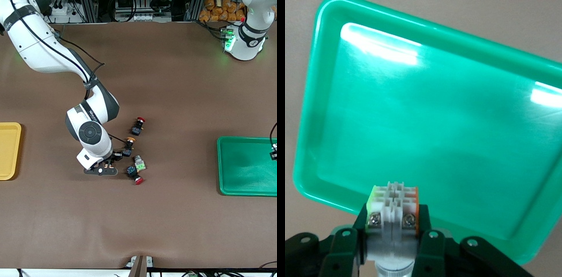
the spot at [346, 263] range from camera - 8.5cm
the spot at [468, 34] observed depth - 22.5cm
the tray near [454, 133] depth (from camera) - 28.0cm
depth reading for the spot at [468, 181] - 30.0cm
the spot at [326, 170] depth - 30.6cm
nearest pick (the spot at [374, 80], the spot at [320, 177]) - The spot at [374, 80]
